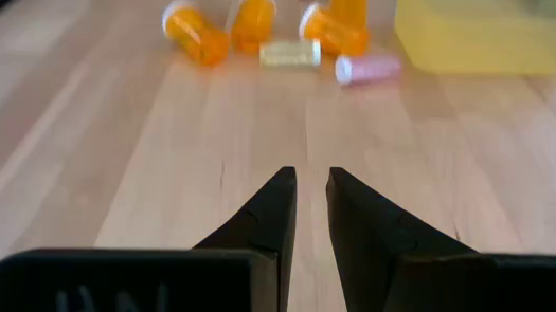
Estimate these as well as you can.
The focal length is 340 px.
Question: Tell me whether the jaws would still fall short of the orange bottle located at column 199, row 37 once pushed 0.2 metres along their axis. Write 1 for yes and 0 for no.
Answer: 1

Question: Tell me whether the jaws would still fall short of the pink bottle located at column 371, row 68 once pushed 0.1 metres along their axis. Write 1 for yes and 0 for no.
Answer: 1

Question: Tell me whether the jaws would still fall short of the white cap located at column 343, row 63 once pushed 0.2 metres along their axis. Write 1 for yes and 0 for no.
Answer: 1

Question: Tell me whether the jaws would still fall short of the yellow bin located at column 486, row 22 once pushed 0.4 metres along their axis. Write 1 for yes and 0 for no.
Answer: 0

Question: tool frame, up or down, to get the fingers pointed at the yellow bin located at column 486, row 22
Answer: Up.

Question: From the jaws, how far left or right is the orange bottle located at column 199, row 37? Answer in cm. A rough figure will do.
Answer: Left: 10 centimetres.

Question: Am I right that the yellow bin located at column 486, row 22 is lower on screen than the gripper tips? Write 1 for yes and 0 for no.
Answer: 0.

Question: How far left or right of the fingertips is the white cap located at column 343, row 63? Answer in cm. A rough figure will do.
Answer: Right: 5 centimetres.

